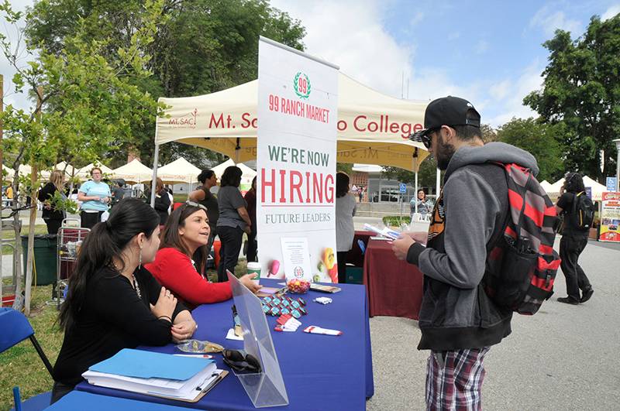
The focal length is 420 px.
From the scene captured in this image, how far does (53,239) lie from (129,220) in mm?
5094

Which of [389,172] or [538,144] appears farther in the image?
[389,172]

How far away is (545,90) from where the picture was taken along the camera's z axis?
109 ft

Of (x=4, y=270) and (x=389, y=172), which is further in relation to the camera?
(x=389, y=172)

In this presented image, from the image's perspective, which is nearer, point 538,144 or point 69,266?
point 69,266

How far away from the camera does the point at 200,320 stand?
207 cm

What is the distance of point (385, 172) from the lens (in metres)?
35.9

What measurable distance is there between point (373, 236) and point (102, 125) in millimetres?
4002

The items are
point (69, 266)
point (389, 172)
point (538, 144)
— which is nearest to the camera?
point (69, 266)

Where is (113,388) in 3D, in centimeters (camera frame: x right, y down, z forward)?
(-60, 56, 127)

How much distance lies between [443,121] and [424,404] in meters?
2.26

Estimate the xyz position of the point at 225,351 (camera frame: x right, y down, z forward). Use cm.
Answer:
(-30, 53, 150)

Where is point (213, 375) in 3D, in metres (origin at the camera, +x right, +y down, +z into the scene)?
(-0.31, 0.56, 1.37)

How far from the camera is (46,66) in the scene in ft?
13.4

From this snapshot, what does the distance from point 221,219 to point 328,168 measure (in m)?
2.37

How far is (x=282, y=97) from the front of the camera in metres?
3.56

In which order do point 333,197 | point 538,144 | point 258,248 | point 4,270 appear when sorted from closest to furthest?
point 258,248 < point 333,197 < point 4,270 < point 538,144

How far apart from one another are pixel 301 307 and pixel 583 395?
2.55m

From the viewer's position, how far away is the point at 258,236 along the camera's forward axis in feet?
11.3

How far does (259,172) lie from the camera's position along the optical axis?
3402mm

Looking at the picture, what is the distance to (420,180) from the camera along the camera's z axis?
3669 cm

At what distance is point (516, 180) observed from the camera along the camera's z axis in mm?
1463

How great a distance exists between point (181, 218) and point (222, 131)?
301 cm
